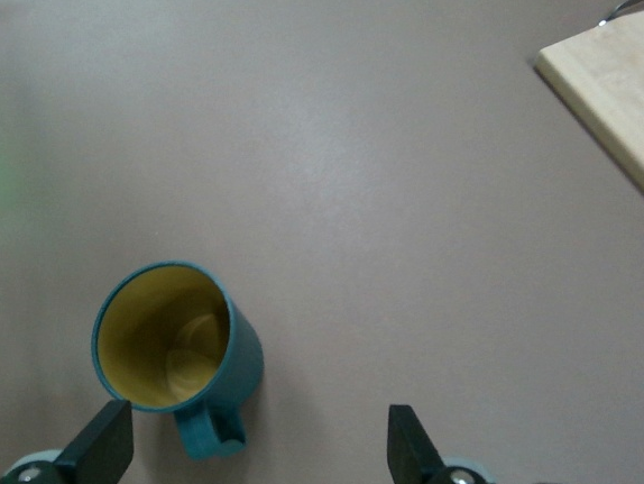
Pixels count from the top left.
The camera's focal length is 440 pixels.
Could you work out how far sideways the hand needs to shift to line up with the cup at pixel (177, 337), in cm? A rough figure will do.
Left: 7 centimeters.

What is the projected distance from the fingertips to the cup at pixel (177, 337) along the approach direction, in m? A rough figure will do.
0.17 meters.

